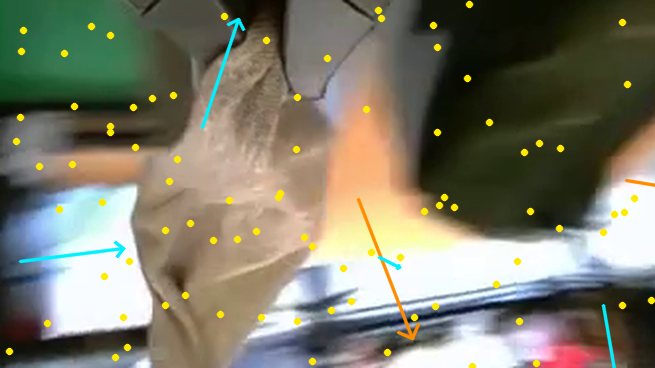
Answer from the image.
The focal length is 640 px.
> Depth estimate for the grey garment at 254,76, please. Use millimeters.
About 93 mm
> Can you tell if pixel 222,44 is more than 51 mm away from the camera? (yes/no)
Yes
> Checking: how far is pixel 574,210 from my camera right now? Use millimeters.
About 622 mm
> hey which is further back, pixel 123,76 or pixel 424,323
Pixel 424,323
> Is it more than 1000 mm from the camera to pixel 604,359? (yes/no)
Yes
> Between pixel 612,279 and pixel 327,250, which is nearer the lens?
Pixel 327,250
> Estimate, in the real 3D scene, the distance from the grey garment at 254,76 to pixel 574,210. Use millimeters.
About 589 mm
